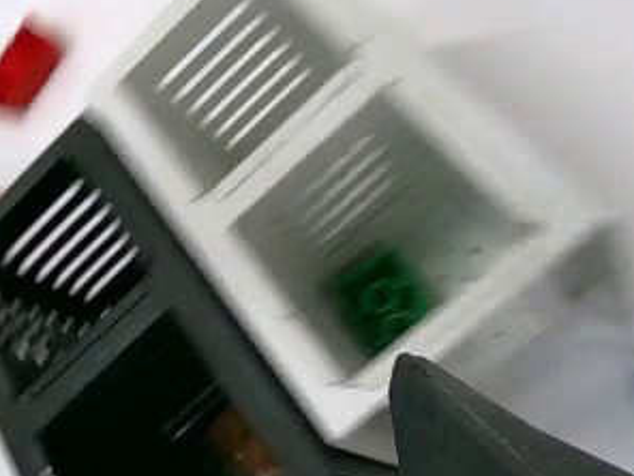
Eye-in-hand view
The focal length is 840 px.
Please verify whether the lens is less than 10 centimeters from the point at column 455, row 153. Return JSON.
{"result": false}

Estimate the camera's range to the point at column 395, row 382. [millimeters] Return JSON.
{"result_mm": 153}

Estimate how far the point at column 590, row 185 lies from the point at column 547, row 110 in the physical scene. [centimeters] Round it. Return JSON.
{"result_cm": 4}

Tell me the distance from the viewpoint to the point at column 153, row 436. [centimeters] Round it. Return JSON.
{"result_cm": 36}

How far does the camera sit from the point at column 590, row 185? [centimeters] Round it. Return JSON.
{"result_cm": 39}

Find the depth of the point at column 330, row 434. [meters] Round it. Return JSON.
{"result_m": 0.26}

